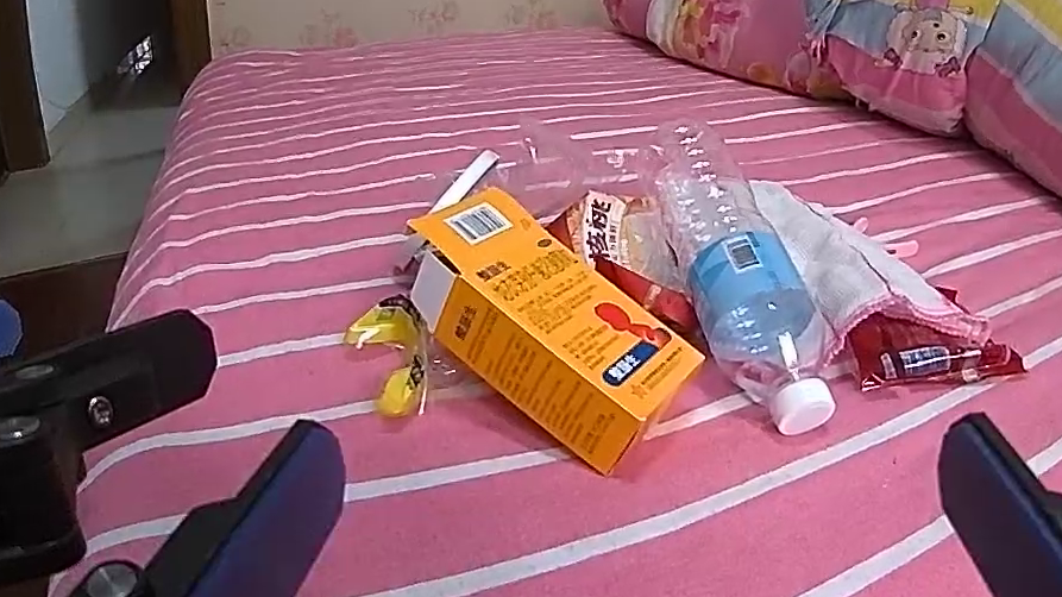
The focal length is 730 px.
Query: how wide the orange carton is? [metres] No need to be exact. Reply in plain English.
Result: 0.08 metres, roughly.
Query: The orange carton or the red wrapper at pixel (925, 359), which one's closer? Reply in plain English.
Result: Pretty sure it's the orange carton.
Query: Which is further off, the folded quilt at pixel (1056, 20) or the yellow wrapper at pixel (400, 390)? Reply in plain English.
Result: The folded quilt is the farther one.
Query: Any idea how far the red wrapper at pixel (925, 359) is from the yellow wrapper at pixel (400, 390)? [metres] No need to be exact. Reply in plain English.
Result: Close to 0.29 metres.
